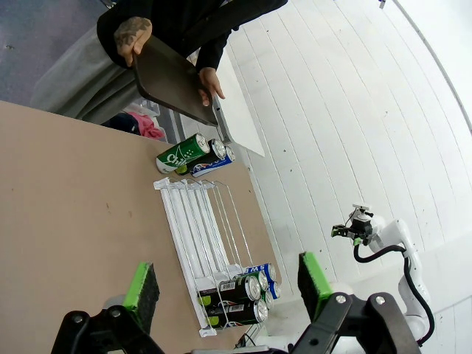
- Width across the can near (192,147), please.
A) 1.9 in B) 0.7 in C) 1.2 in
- A
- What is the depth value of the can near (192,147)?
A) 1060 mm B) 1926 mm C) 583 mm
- C
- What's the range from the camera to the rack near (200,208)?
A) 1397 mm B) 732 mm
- B
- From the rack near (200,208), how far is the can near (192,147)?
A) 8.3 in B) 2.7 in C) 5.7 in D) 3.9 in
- A
